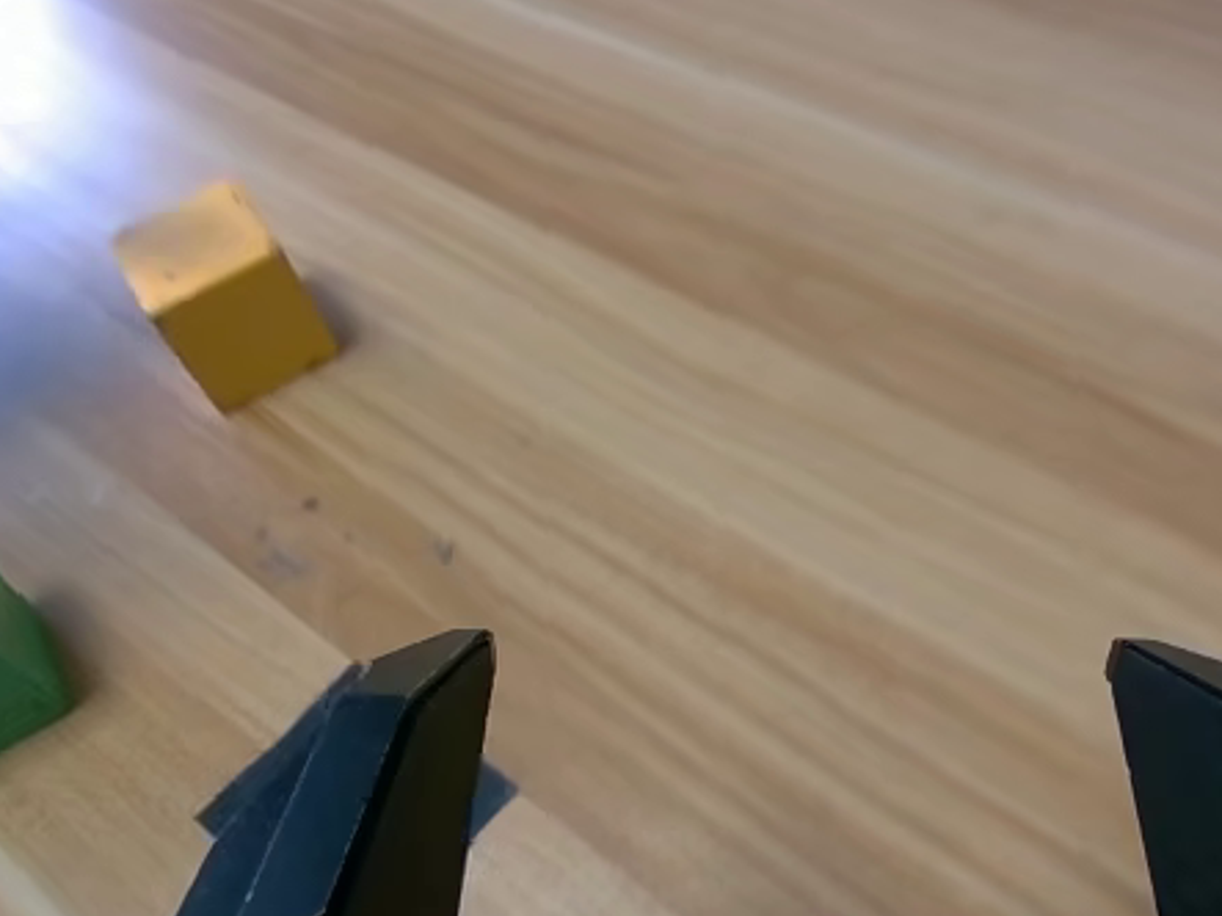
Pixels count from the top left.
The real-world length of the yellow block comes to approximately 2.2 inches.
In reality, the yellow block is 1.6 inches wide.
